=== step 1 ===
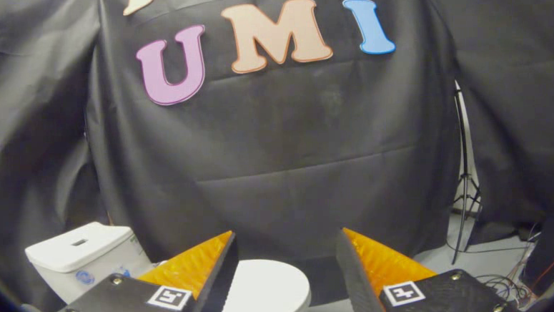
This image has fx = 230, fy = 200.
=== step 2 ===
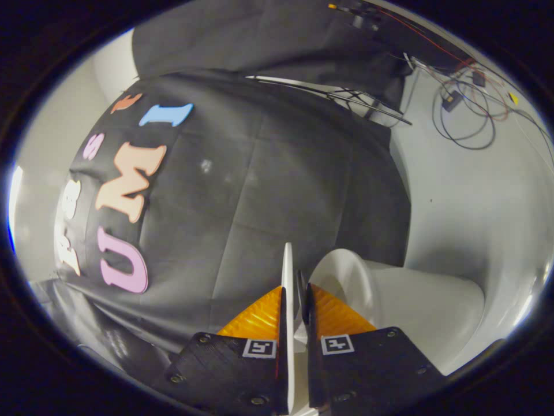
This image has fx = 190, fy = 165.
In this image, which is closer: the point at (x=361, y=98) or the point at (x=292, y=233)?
the point at (x=292, y=233)
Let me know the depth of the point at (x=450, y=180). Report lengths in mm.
471 mm
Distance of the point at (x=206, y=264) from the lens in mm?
658 mm
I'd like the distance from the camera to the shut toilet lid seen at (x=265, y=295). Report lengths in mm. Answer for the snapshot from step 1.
465 mm
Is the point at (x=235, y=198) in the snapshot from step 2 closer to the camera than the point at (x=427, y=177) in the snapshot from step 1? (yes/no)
yes
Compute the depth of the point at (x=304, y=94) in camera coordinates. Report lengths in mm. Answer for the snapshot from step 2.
916 mm
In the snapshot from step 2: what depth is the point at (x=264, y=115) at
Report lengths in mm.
800 mm
